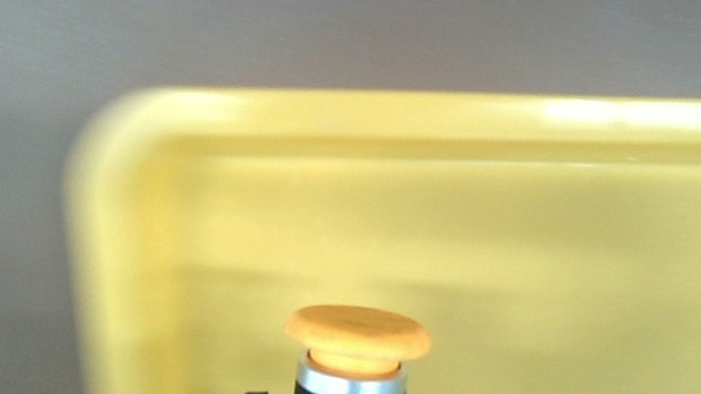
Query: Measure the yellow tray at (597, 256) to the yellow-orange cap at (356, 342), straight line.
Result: About 12.8 cm.
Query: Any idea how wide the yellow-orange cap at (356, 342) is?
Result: About 1.9 cm.
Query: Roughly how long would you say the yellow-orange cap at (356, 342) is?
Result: About 3.5 cm.
